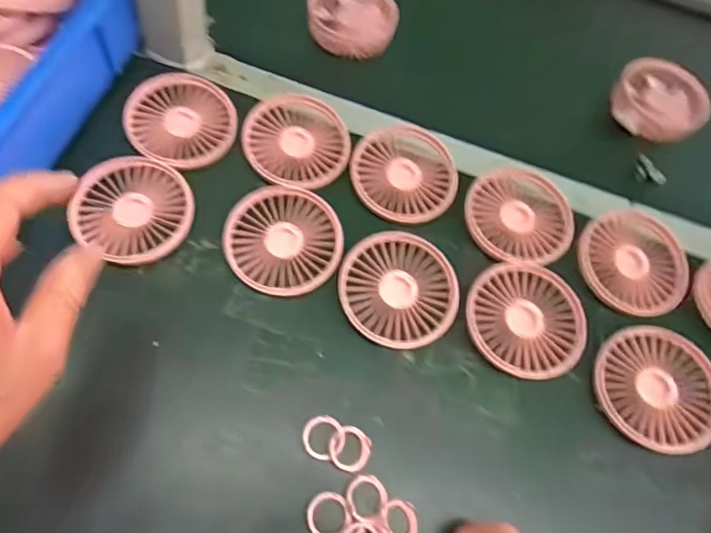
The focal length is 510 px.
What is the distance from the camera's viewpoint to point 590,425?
380 mm

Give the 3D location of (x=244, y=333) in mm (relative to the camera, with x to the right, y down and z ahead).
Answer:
(-80, 48, 365)

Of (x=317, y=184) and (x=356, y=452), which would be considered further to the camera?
(x=317, y=184)

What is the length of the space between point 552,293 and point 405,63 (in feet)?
2.10

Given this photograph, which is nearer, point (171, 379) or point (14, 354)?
point (14, 354)

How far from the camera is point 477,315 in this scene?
1.296ft

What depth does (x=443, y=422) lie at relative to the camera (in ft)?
1.22

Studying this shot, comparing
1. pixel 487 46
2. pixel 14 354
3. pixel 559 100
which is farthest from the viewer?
pixel 487 46

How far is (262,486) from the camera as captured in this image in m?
0.33

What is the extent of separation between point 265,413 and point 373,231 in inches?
6.35

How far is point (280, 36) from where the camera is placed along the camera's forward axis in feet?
3.12

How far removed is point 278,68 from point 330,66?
9.9 cm

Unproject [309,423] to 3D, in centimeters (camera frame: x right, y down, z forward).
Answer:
(-3.2, 10.6, 34.5)

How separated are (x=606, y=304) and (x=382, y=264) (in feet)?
0.57

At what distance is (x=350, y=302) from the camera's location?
0.38 m

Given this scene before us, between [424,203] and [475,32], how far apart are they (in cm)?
53.6

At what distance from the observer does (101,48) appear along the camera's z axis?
1.309 feet

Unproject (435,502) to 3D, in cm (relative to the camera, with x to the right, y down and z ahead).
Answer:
(5.4, 16.1, 35.3)

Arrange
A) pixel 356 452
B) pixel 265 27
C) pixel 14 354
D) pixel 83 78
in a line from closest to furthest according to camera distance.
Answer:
pixel 14 354 < pixel 356 452 < pixel 83 78 < pixel 265 27

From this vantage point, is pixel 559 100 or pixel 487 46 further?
pixel 487 46

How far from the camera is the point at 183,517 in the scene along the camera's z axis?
313 millimetres

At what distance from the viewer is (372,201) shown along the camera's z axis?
42.0 centimetres

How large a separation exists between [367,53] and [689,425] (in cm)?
42.8
